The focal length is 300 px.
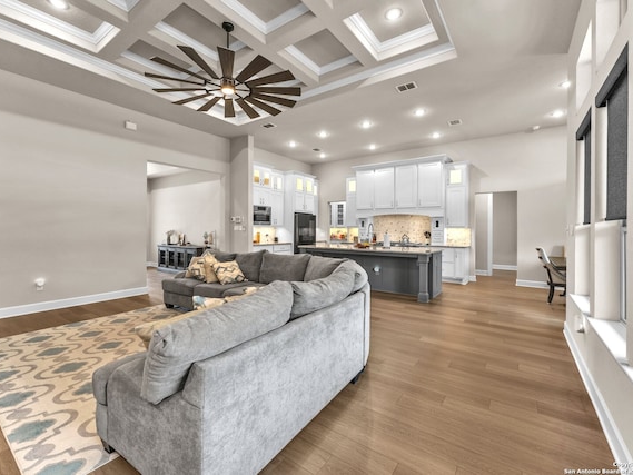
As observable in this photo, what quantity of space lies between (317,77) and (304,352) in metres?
4.25

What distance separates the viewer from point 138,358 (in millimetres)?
1545

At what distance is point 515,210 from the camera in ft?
30.9

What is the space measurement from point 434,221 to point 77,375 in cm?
742

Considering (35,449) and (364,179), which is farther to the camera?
(364,179)

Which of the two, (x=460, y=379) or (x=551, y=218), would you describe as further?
(x=551, y=218)

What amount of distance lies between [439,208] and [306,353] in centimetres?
649

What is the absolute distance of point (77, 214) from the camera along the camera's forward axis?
4.72 m

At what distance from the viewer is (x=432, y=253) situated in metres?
5.25

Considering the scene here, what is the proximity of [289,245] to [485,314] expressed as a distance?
17.8 ft

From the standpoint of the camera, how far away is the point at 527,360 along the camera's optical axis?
2956mm

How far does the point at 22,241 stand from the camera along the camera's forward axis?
4185 mm

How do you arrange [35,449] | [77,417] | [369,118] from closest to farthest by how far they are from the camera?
[35,449] < [77,417] < [369,118]

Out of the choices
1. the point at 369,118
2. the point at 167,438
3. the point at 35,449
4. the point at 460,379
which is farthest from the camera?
the point at 369,118

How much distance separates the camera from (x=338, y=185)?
31.5 feet

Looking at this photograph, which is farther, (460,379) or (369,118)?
(369,118)

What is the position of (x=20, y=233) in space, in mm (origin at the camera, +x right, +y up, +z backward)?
(-4332, 66, -4157)

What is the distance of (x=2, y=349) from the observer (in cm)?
292

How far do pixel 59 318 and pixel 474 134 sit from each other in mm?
8610

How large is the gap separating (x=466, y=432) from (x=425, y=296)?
3341mm

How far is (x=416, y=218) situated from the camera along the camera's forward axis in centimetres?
830

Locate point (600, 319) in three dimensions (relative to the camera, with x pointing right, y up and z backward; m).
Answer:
(2.10, -0.61, -2.31)

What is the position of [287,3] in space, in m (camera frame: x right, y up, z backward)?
(-0.33, 2.60, -3.30)
